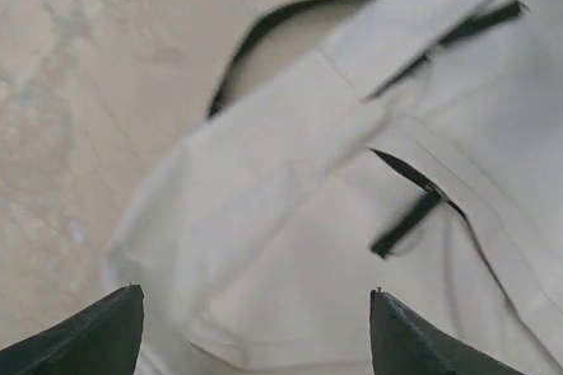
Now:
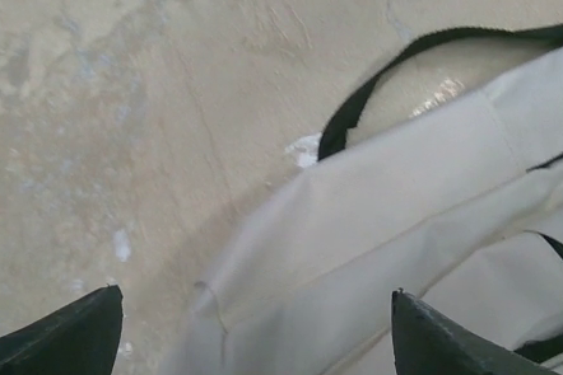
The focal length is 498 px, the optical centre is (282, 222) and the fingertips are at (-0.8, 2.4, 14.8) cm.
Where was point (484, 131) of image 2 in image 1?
[321, 79]
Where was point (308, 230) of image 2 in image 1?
[193, 183]
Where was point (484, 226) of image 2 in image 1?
[334, 153]
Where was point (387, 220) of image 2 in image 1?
[257, 163]
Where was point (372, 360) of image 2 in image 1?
[254, 269]
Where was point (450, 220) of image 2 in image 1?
[306, 153]
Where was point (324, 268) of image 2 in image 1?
[210, 209]
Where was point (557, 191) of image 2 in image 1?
[391, 112]
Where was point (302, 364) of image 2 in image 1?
[199, 279]
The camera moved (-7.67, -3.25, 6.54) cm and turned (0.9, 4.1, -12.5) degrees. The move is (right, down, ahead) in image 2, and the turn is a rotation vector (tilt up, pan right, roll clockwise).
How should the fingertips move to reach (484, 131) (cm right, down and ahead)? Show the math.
In image 1: (321, 79)
Lens distortion: small
Without the rotation = (321, 79) rotated by (-0.9, -4.1, 12.5) degrees = (314, 96)
Disparity in x = 314 - 484 = -170 px
Pixels from centre = 314 - 282 = 32 px
Depth = (focal length · move right - pixels from centre · move ahead) / disparity = (498 · (-7.67) - 32 · 6.54) / (-170) = (-3819.66 - 209.28) / (-170) = -4028.94 / (-170) = 23.7 cm
Right of the camera = (x - centre x) · depth / focal length = (484 - 282) · 23.7 / 498 = 9.6 cm
Down from the camera = (y - centre y) · depth / focal length = (131 - 222) · 23.7 / 498 = -4.3 cm
From the fingertips = (right, down, depth) - fingertips = (9.6, -4.3, 23.7) - (-0.8, 2.4, 14.8) = (10.4, -6.7, 8.9) cm
Would closing now pinch that exact spot? no
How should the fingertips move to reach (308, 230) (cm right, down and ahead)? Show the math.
In image 1: (193, 183)
Lens distortion: small
Without the rotation = (193, 183) rotated by (-0.9, -4.1, 12.5) degrees = (166, 168)
Disparity in x = 166 - 308 = -142 px
Pixels from centre = 166 - 282 = -116 px
Depth = (focal length · move right - pixels from centre · move ahead) / disparity = (498 · (-7.67) - (-116) · 6.54) / (-142) = (-3819.66 - (-758.64)) / (-142) = -3061.02 / (-142) = 21.6 cm
Right of the camera = (x - centre x) · depth / focal length = (308 - 282) · 21.6 / 498 = 1.1 cm
Down from the camera = (y - centre y) · depth / focal length = (230 - 222) · 21.6 / 498 = 0.3 cm
From the fingertips = (right, down, depth) - fingertips = (1.1, 0.3, 21.6) - (-0.8, 2.4, 14.8) = (1.9, -2.1, 6.8) cm
Would closing now pinch that exact spot? no
